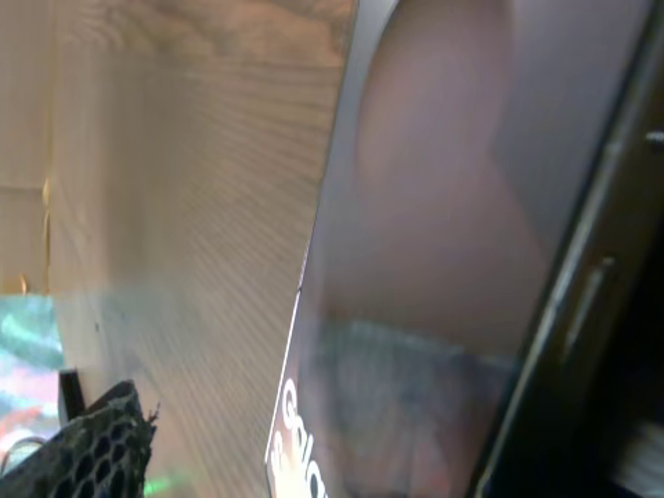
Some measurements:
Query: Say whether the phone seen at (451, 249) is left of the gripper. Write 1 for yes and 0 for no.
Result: 0
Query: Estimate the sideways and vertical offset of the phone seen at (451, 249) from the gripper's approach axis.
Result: Right 3.5cm, then up 3.5cm.
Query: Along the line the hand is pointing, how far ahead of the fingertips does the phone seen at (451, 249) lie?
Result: 0.5cm.
